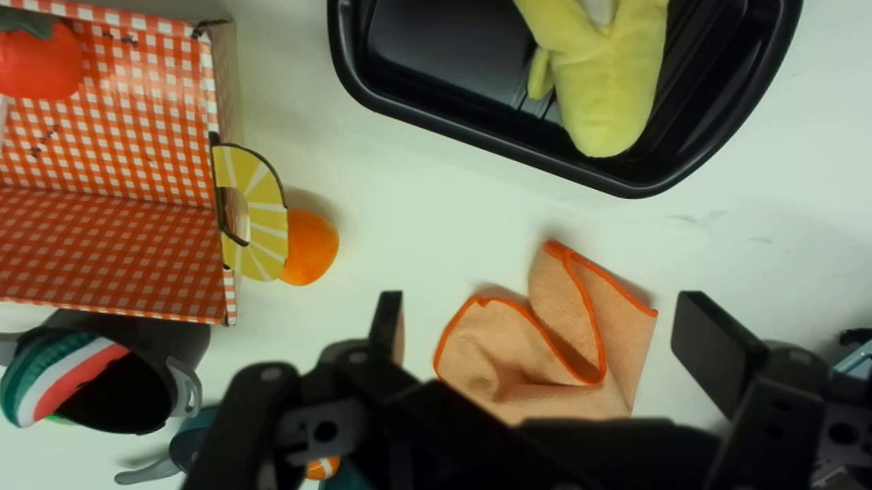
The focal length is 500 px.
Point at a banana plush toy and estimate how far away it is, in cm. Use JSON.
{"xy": [597, 58], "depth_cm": 25.4}
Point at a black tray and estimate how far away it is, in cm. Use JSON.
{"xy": [431, 55], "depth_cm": 30.8}
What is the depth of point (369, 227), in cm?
38.7
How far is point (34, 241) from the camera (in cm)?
32.9
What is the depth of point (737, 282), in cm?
41.7
